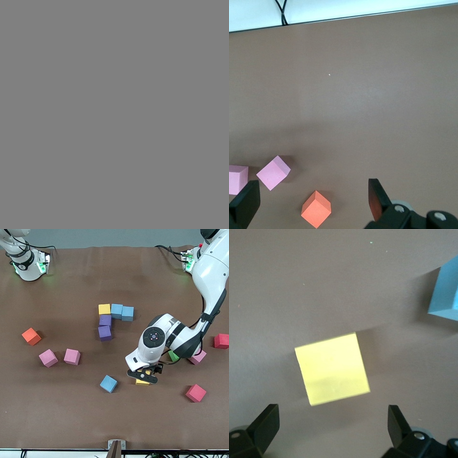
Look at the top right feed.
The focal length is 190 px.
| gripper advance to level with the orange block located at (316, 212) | 315 millimetres |
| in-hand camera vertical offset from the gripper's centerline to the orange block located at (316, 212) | down 246 millimetres |
